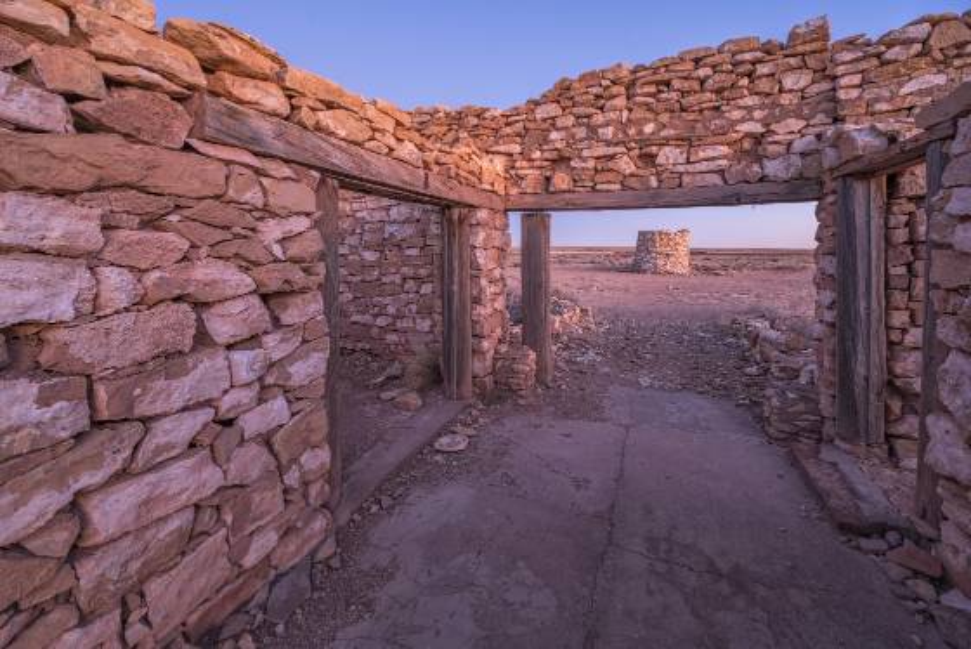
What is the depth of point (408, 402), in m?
4.918
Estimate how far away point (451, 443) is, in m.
4.141
